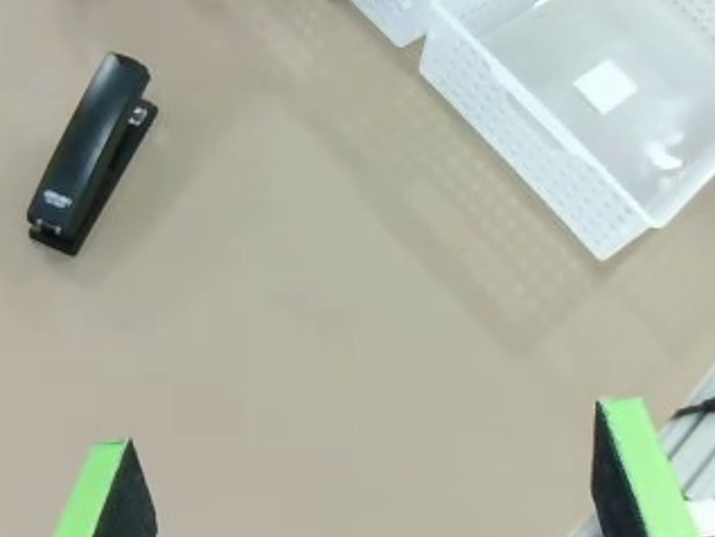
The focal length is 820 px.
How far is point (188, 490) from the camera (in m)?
0.425
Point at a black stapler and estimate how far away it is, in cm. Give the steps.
Location: (109, 122)
Endpoints: (44, 243), (142, 64)
Size in pixels = √((142 - 44)² + (243 - 64)²) = 204 px
Real size ≈ 12.1 cm
Distance = focal length · real size / size in pixels = 820 · 12.1 / 204 = 48.6 cm
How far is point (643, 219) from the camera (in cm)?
46.6
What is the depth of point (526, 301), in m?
0.511
